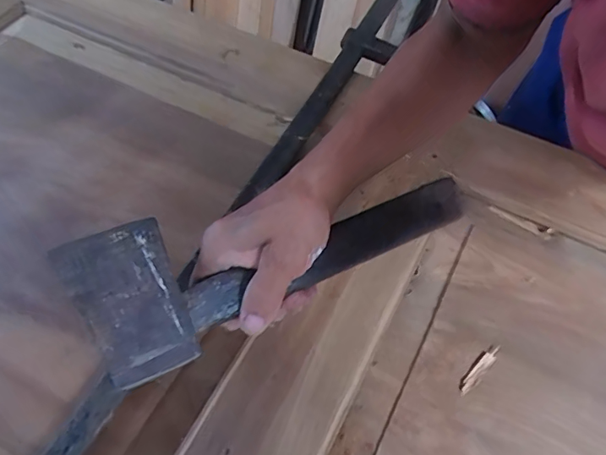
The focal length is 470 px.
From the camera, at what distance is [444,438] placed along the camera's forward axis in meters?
0.427

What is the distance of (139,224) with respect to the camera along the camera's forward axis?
35.1 centimetres

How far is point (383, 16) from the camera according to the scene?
0.729 m

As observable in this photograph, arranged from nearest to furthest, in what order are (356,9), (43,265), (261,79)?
(43,265) → (261,79) → (356,9)

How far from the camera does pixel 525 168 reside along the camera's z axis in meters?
0.571

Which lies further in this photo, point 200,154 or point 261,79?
point 261,79

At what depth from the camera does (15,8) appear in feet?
2.481

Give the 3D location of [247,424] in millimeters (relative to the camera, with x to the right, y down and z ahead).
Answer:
(-50, 178, 428)

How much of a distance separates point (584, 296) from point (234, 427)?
0.381 m

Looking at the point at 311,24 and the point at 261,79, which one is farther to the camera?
the point at 311,24

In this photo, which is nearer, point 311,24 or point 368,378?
point 368,378

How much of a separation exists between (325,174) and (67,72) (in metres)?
0.483

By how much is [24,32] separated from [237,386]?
63.3 cm

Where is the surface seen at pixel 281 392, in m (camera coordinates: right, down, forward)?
(-0.020, 0.155, 0.444)

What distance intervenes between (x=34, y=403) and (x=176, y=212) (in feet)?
0.764

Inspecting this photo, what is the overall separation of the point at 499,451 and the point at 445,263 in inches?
7.44

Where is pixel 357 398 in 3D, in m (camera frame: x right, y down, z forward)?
(0.052, 0.163, 0.450)

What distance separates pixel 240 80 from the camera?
0.670m

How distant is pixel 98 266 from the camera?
1.085ft

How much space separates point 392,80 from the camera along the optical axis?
0.398 meters

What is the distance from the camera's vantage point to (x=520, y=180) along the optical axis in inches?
22.36

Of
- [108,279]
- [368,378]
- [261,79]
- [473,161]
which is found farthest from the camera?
[261,79]

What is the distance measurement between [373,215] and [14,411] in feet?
1.212
